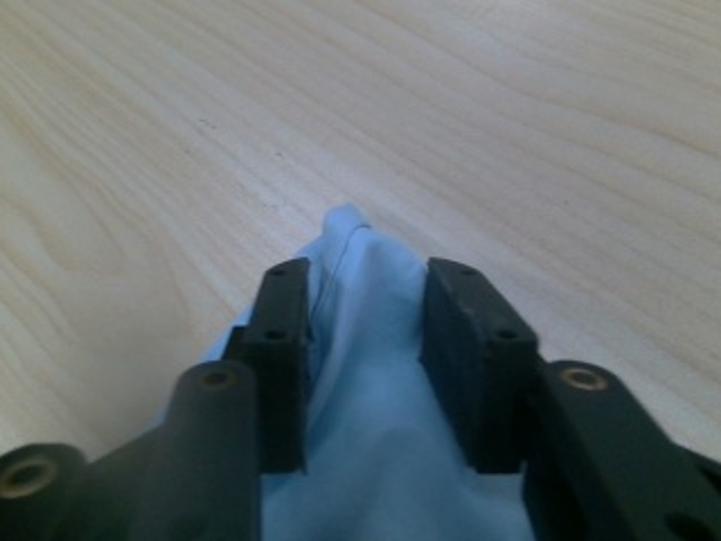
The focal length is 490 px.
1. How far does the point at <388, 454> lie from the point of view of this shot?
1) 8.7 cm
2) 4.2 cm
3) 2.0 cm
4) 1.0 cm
1
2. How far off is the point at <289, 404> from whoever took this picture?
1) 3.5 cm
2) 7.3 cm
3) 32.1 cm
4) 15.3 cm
2
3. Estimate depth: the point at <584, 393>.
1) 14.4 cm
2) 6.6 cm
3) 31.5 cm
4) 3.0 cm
2
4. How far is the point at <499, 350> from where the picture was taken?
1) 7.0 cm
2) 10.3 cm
1
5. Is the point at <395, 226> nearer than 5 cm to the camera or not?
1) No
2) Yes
1
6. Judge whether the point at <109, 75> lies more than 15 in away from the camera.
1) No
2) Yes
1
